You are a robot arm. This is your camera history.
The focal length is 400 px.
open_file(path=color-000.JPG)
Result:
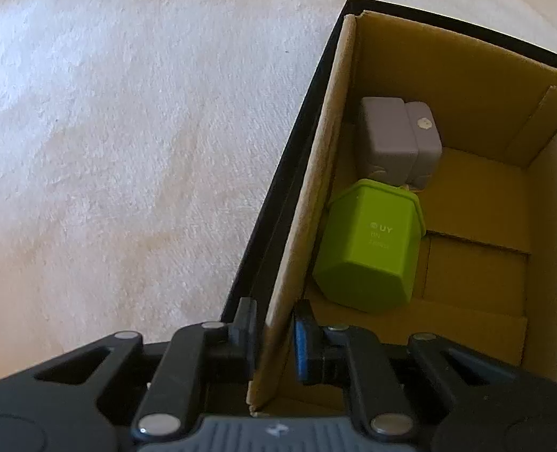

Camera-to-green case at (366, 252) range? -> ~16.5 centimeters.
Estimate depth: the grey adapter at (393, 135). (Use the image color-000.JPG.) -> ~18.5 centimeters.
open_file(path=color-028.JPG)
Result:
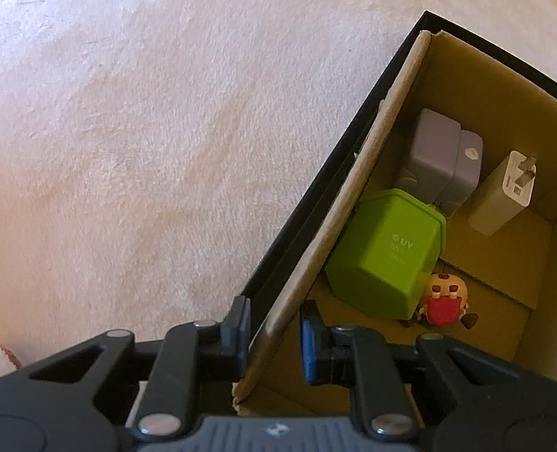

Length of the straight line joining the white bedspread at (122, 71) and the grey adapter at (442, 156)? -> ~22.9 centimeters.
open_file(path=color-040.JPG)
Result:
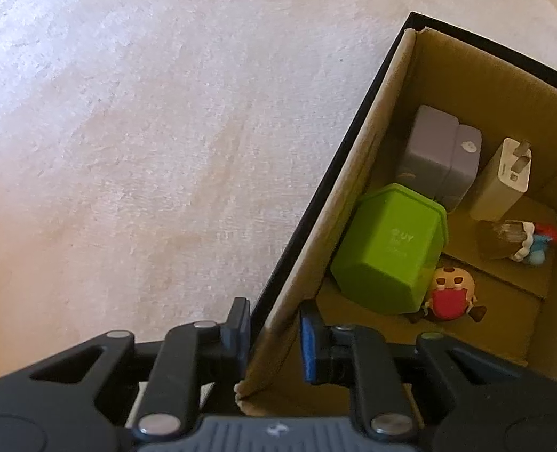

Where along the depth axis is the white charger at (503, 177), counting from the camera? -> ~18.0 centimeters.
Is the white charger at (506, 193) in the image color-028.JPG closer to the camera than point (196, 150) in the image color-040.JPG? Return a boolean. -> True
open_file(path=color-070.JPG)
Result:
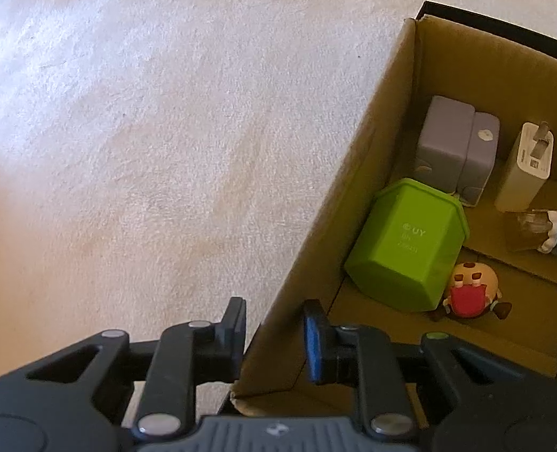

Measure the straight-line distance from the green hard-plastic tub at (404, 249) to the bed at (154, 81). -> ~25.1 centimeters.
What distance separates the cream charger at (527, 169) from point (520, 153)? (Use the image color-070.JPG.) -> ~0.9 centimeters.
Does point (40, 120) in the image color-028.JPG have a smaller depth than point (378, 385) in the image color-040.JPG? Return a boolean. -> False
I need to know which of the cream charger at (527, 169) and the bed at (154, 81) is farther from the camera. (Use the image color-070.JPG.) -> The bed.
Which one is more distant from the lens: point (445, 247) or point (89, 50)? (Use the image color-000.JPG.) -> Point (89, 50).
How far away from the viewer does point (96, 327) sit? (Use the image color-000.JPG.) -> ~20.8 centimeters.
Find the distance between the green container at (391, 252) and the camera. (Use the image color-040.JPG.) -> ~16.9 centimeters.
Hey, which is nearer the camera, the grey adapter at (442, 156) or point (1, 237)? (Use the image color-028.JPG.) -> The grey adapter at (442, 156).
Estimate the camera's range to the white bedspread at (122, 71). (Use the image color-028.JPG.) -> ~26.4 centimeters.
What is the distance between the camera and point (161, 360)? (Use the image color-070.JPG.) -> ~8.1 centimeters.
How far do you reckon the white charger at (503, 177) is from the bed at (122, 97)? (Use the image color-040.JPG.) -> ~26.7 centimeters.
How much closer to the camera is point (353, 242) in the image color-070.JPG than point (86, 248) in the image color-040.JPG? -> 5.4 centimeters.
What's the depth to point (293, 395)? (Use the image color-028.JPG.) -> ~17.1 centimeters.
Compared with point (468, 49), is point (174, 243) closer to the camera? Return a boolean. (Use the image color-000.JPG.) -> False
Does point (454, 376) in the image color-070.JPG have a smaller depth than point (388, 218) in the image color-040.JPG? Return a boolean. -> True
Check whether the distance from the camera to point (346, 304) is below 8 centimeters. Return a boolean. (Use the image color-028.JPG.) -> False
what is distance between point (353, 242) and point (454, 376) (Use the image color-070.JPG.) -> ~10.9 centimeters.
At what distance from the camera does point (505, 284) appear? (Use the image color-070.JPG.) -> ~18.4 centimeters.
